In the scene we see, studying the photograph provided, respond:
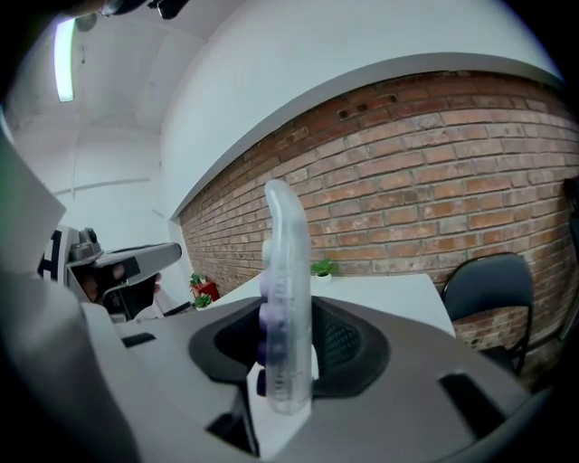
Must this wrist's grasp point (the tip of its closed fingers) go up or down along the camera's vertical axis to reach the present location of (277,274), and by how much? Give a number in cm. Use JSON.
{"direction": "up", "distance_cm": 2.3}

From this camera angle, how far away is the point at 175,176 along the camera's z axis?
110.8cm

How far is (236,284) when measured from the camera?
103.8 centimetres

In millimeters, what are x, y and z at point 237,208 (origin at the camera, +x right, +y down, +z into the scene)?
(-333, -135, 825)

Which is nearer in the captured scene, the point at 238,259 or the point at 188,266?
the point at 238,259

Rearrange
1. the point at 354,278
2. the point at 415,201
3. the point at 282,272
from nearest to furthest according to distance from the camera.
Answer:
1. the point at 282,272
2. the point at 415,201
3. the point at 354,278

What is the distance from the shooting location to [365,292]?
390 mm

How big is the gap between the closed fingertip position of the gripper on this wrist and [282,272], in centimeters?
2.9

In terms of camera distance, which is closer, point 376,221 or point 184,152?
point 376,221

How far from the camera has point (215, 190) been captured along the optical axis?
93.9 centimetres

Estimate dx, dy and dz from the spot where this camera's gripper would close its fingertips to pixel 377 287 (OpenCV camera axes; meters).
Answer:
(0.301, 0.140, 0.286)

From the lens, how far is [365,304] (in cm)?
33.9

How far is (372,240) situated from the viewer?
0.443 meters

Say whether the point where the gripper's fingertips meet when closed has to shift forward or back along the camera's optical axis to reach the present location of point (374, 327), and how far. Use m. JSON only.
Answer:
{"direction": "back", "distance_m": 0.053}

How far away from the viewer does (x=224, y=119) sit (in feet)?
1.750

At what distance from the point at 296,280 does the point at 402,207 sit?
46.8 centimetres

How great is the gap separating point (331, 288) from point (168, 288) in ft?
7.712

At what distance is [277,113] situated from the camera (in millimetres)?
407

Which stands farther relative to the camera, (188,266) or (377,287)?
(188,266)

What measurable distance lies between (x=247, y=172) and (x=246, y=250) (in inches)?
18.83

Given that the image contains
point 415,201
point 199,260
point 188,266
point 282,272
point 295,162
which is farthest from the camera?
point 188,266

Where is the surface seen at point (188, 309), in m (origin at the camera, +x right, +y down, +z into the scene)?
(-1.625, 1.281, 1.702)

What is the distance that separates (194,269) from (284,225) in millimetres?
2267

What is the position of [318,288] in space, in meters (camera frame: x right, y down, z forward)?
(0.109, 0.224, 0.486)

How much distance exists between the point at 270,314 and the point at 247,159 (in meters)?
0.792

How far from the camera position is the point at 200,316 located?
6.3 cm

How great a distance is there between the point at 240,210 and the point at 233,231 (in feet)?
0.569
